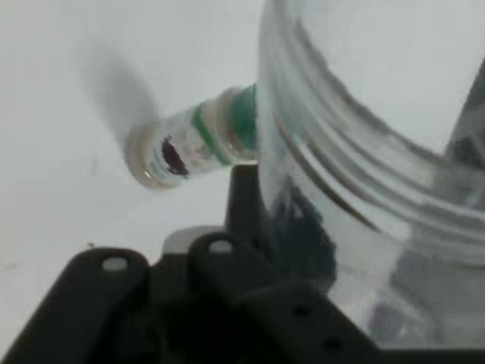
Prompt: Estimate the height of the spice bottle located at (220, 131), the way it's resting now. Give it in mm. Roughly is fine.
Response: 91

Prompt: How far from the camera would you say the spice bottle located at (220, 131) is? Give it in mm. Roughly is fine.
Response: 428

